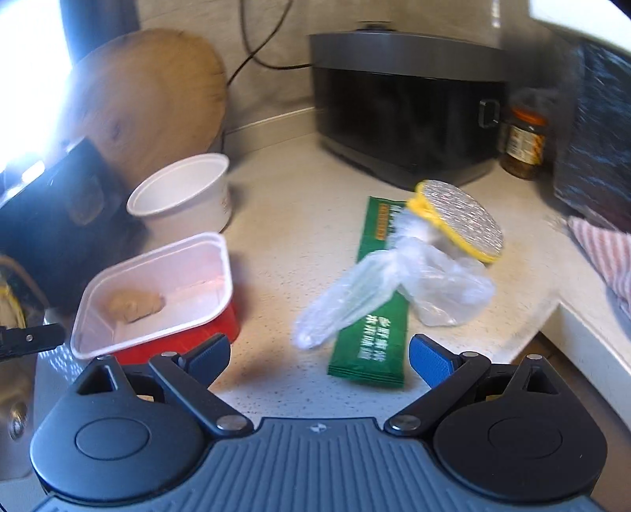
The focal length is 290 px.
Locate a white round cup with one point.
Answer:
(182, 196)

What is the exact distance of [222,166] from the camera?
0.362 metres

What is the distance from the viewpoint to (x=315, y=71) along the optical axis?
416mm

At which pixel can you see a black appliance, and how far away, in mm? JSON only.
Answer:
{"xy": [406, 102], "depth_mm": 318}

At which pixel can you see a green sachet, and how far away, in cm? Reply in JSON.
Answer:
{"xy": [370, 318], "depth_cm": 23.3}

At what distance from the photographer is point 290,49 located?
498 millimetres

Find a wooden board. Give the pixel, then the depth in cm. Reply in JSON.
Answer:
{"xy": [145, 98], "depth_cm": 35.5}

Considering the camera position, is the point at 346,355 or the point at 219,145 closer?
the point at 346,355

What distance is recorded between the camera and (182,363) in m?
0.089

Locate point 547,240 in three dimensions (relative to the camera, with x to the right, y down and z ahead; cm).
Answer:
(30.1, -3.4, 30.3)

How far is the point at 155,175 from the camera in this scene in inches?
14.84

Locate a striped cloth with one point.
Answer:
(603, 252)

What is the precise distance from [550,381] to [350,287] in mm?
183

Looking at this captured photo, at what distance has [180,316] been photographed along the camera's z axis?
0.284m

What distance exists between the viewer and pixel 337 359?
21.5cm

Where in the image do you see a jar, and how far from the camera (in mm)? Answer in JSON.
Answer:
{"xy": [524, 145], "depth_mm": 376}

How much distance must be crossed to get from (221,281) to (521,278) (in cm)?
33.2

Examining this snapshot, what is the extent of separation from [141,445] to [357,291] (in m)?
0.208

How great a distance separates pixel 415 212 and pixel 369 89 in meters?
0.202

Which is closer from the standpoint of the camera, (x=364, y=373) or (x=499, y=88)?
(x=364, y=373)

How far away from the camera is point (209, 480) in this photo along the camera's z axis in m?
0.038

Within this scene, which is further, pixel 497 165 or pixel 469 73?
pixel 497 165

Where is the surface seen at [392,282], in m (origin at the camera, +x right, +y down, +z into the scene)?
(0.059, 0.013, 0.233)
